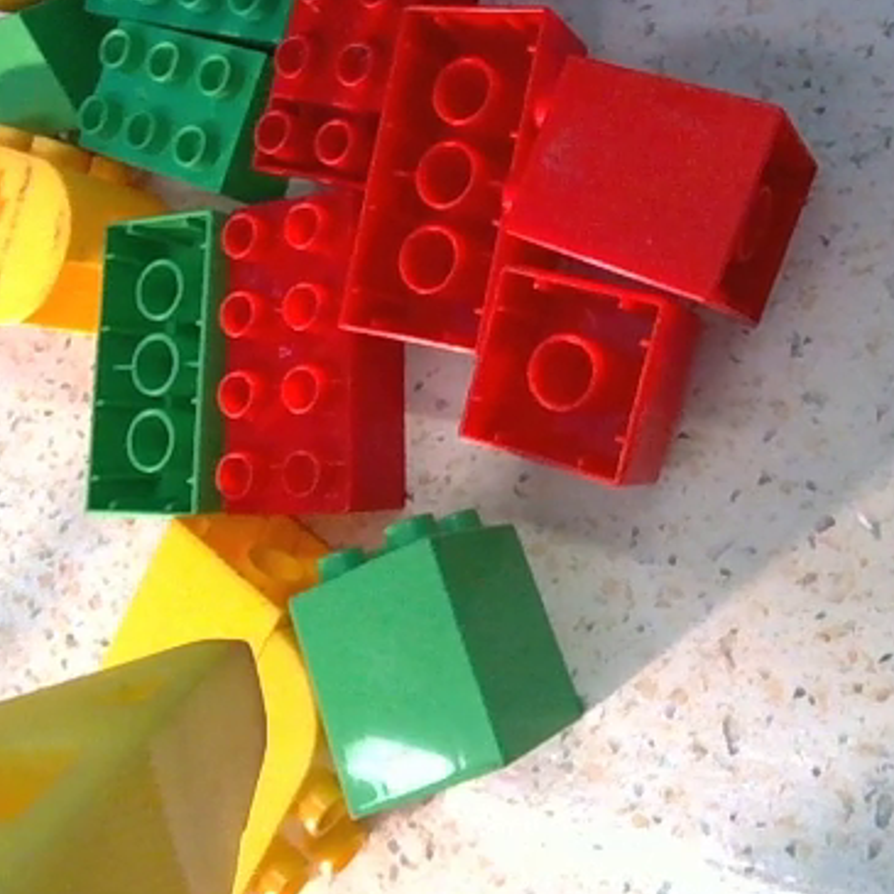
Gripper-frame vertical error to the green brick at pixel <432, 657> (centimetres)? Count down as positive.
+4.4

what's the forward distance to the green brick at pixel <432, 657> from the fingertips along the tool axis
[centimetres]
4.8

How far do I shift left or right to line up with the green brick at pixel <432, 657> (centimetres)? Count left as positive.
+2.3

